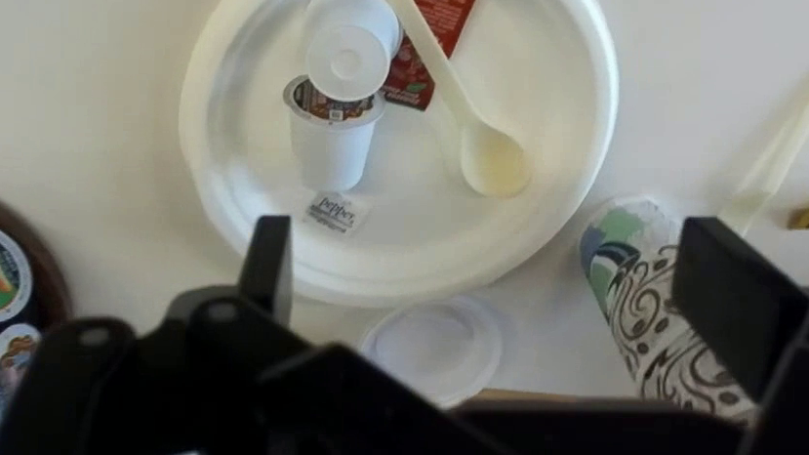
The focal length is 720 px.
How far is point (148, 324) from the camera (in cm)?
43.7
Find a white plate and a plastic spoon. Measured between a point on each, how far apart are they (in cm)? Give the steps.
White plate: at (443, 239), depth ≈ 41.7 cm
Plastic spoon: at (491, 151), depth ≈ 39.1 cm
Difference in the image plane ≈ 5.6 cm
Depth difference = 41.7 − 39.1 = 2.6 cm
Distance = √(difference in the image plane² + depth difference²) = √(5.6² + 2.6²) = 6.2 cm
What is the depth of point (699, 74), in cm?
39.6
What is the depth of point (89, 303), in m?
0.424
